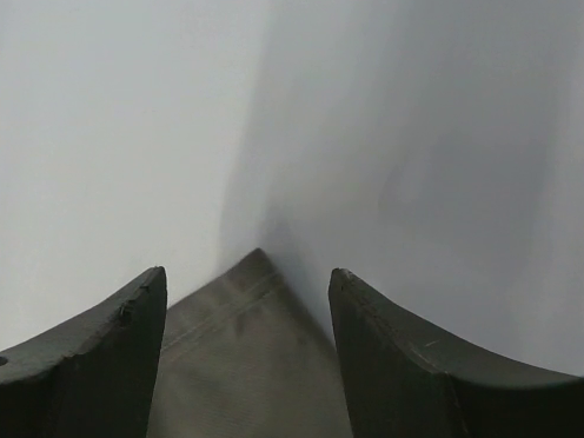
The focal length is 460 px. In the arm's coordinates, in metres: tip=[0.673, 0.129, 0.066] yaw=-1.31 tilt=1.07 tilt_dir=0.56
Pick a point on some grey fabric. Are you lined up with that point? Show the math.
Grey fabric: pixel (250, 425)
Where the gripper would land if lowered vertically: (302, 274)
Gap right in the image ≈ -0.024 m
Gap up in the image ≈ -0.064 m
Image right, in the arm's axes = (cos(yaw), sin(yaw)) = (cos(-1.31), sin(-1.31)) = (0.258, -0.966)
Image up, in the arm's axes = (-sin(yaw), cos(yaw)) = (0.966, 0.258)
Move = gap right * image right + gap up * image up = -0.024 * (0.258, -0.966) + (-0.064) * (0.966, 0.258) = (-0.068, 0.007) m
Goal = tip + move = (0.673, 0.129) + (-0.068, 0.007) = (0.605, 0.136) m
Distance to move = sqrt((-0.068)^2 + 0.007^2) = 0.068 m
Lined up (within 0.02 m)? 0.068 >= 0.02, so no
